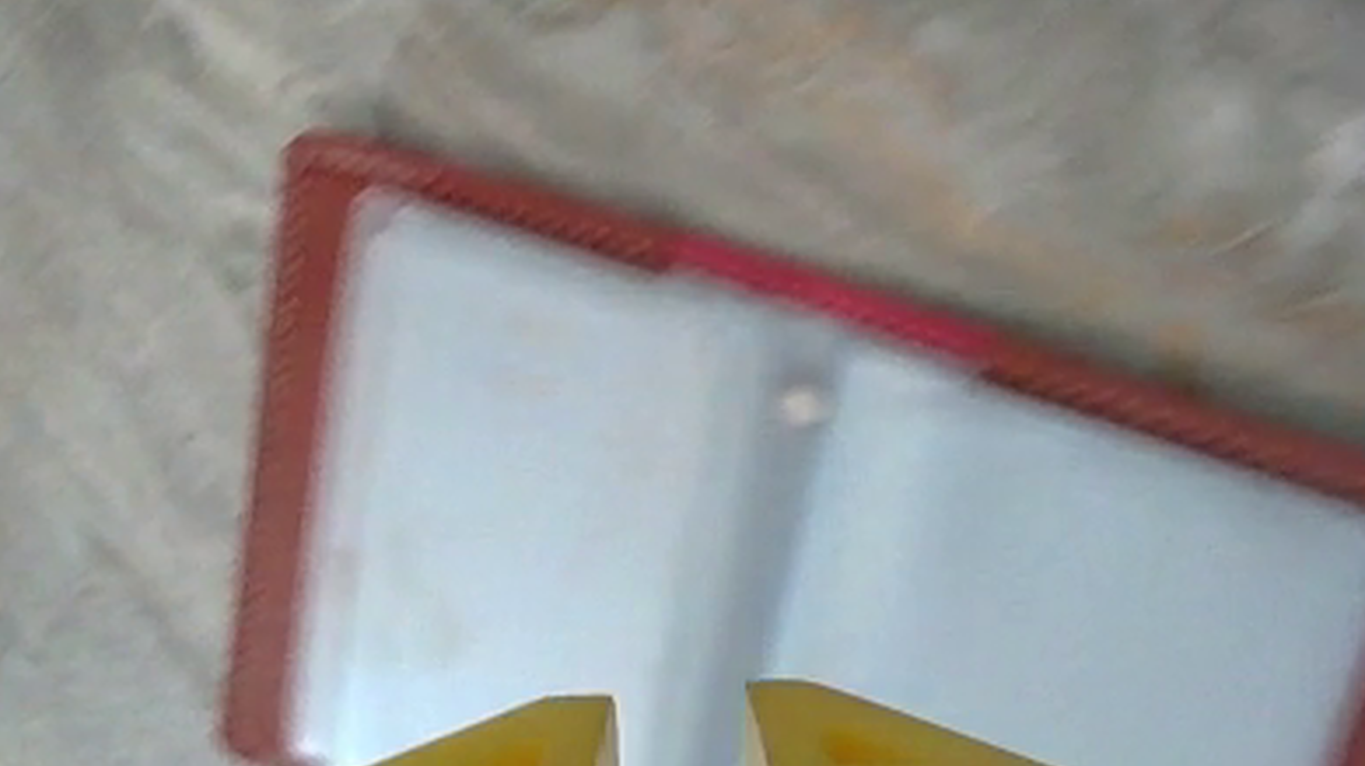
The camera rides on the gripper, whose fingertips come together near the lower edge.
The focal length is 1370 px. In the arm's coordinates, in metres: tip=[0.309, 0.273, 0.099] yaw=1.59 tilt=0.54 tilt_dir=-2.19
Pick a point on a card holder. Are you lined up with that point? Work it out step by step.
Card holder: pixel (838, 515)
Where the gripper would land: (954, 455)
Gap right in the picture ≈ -0.015 m
Gap up in the picture ≈ -0.010 m
Picture right, in the arm's axes = (cos(yaw), sin(yaw)) = (cos(1.59), sin(1.59)) = (-0.019, 1.000)
Picture up, in the arm's axes = (-sin(yaw), cos(yaw)) = (-1.000, -0.019)
Move = gap right × picture right + gap up × picture up = -0.015 × (-0.019, 1.000) + (-0.010) × (-1.000, -0.019) = (0.010, -0.015) m
Goal = tip + move = (0.309, 0.273) + (0.010, -0.015) = (0.319, 0.258) m
Length of the move = √(0.010² + (-0.015)²) = 0.018 m
Lined up (within 0.02 m)? 0.018 < 0.02, so yes
